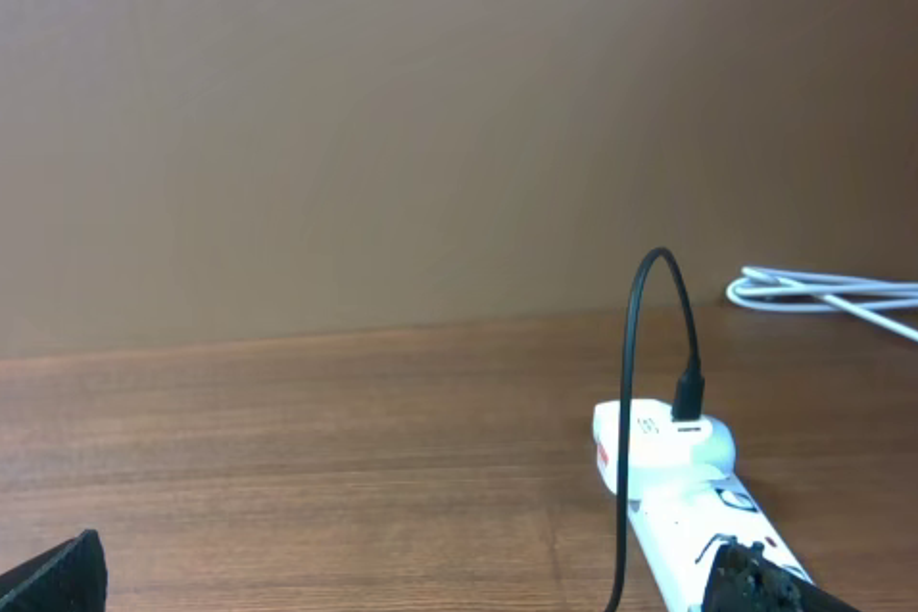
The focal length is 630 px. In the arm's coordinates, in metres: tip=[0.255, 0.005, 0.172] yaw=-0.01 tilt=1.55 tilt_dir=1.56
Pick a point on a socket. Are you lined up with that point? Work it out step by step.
Socket: pixel (667, 449)
Going straight down, the gripper lands: below the image
Error right in the image ~ 0.127 m
Error up in the image ~ 0.203 m
Image right, in the arm's axes = (cos(yaw), sin(yaw)) = (cos(-0.01), sin(-0.01)) = (1.000, -0.010)
Image up, in the arm's axes = (-sin(yaw), cos(yaw)) = (0.010, 1.000)
Move = error right * image right + error up * image up = 0.127 * (1.000, -0.010) + 0.203 * (0.010, 1.000) = (0.129, 0.202) m
Target = tip + move = (0.255, 0.005) + (0.129, 0.202) = (0.384, 0.207) m
Length of the move = sqrt(0.129**2 + 0.202**2) = 0.240 m
Lined up (within 0.02 m)? 0.240 >= 0.02, so no
